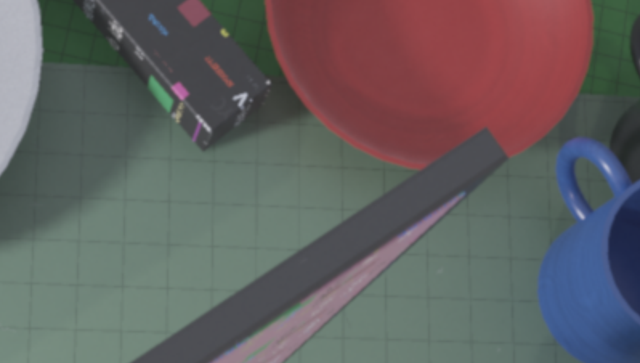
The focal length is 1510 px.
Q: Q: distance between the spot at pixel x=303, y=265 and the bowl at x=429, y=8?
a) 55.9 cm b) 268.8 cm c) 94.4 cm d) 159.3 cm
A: a
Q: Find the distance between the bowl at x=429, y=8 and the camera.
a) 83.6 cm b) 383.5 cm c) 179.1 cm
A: a
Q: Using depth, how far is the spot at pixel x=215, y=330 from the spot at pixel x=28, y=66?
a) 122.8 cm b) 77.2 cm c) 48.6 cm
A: c
